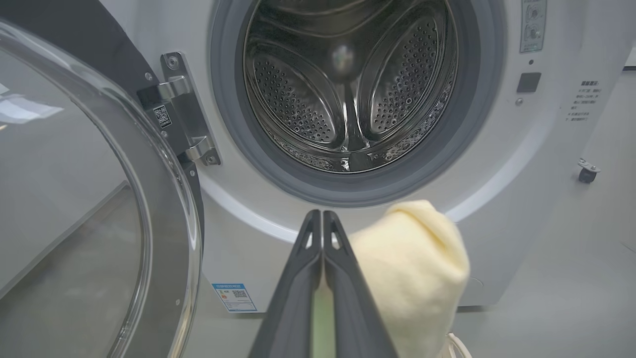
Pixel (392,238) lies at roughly 9.9 cm from the camera.
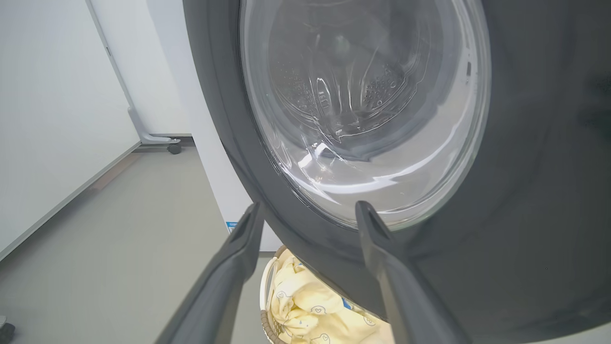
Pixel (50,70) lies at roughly 73.7 cm from the camera.
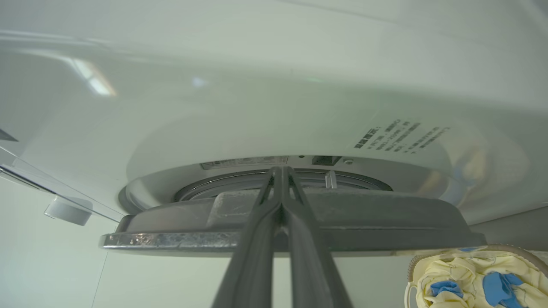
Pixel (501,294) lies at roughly 32.6 cm from the camera.
